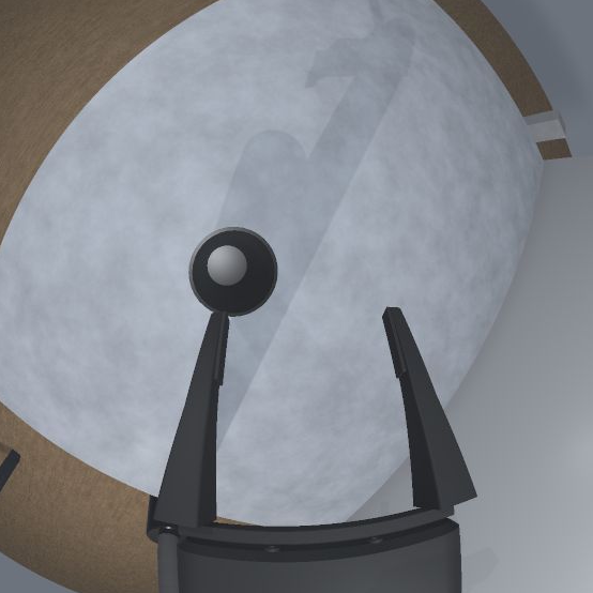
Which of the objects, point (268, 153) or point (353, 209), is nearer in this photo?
point (268, 153)

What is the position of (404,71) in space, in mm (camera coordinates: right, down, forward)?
(195, -408, 334)

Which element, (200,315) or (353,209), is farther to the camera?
(353,209)

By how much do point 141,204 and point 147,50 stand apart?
237 mm

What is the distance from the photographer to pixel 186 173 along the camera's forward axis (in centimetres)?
27.4

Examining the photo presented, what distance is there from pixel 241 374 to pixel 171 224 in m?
0.21

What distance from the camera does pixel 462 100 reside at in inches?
15.18

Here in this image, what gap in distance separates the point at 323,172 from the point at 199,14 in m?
0.33

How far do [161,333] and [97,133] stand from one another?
0.27 metres

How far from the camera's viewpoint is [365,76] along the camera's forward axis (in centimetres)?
31.6

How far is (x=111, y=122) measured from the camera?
22.6cm

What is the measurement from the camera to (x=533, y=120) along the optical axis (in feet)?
2.98

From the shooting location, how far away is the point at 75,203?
233 mm

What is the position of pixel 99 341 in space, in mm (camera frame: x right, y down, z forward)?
(-250, 58, 270)

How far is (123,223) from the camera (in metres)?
0.26

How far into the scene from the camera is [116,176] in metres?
0.24
